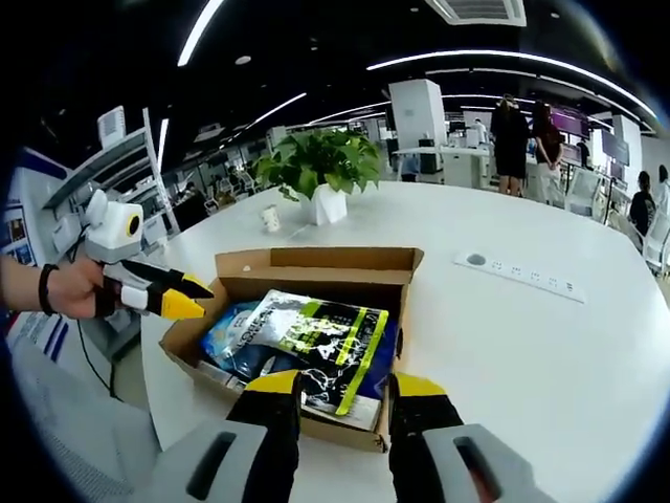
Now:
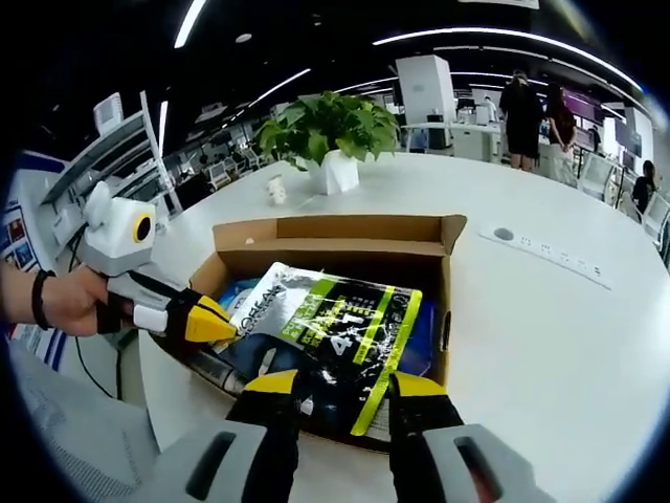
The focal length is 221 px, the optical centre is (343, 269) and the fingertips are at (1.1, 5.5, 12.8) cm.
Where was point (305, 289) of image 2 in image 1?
[295, 310]
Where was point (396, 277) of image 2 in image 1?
[369, 300]
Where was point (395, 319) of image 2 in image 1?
[367, 331]
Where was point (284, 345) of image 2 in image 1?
[281, 353]
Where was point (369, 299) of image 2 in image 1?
[347, 317]
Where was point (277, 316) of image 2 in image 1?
[274, 331]
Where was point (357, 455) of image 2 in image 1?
[348, 455]
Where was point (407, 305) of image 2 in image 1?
[376, 322]
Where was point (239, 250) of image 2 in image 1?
[238, 277]
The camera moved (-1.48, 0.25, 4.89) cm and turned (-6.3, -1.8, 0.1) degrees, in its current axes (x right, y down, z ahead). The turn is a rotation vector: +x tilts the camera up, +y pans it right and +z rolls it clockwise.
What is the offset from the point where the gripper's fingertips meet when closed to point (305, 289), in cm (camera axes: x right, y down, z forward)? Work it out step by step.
Match in image 1: (295, 310)
Lens distortion: small
Without the rotation = (295, 310) rotated by (6.3, 1.8, -0.1) degrees = (303, 285)
Shift in y = 285 - 289 = -4 px, too small to triangulate
Depth by eye ≈ 19.7 cm
Right of the camera ≈ -3.5 cm
Down from the camera ≈ 1.9 cm
Offset = (right, down, depth) - fingertips = (-3.5, 1.9, 19.7) - (1.1, 5.5, 12.8) = (-4.6, -3.6, 6.9) cm
Between the fingers? no
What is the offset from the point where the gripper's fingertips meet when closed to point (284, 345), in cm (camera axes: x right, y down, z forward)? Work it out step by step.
Match in image 1: (281, 353)
Lens distortion: too large to triangulate
Depth by eye ≈ 15.8 cm
Right of the camera ≈ -4.5 cm
Down from the camera ≈ 5.8 cm
Offset = (right, down, depth) - fingertips = (-4.5, 5.8, 15.8) - (1.1, 5.5, 12.8) = (-5.6, 0.3, 3.0) cm
Between the fingers? no
